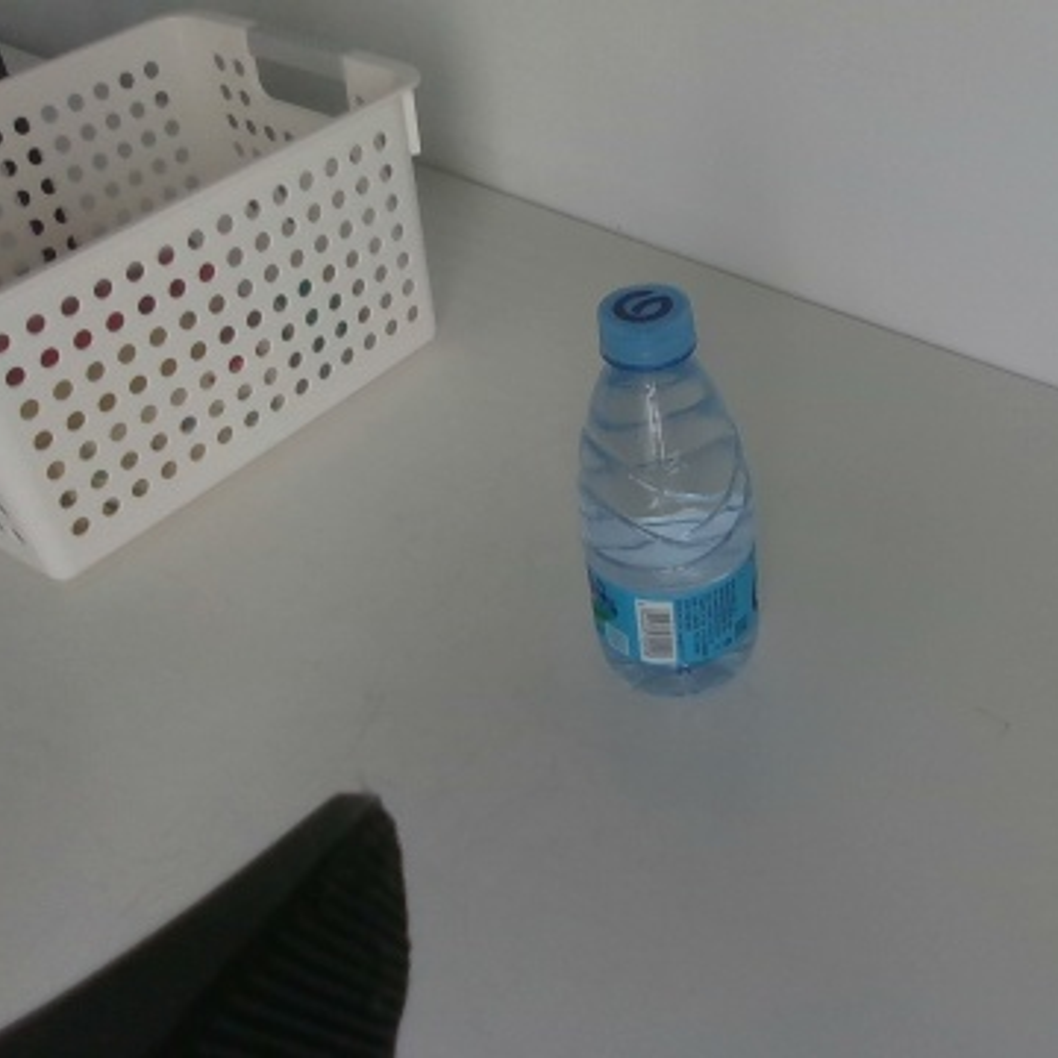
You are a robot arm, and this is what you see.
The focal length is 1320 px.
How wide should I open the fingers to get around the bottle? Give it in centimetres.

Something like 6.3 centimetres.

distance camera the dustbin
Give it in centimetres.

Roughly 53.9 centimetres from the viewpoint.

what is distance between the dustbin at x=110, y=295 and the bottle at x=668, y=509
Give it in centimetres.

Looks like 25.6 centimetres.

What's the camera depth reading for the bottle? Give it in centimetres.

I'd estimate 46.0 centimetres.

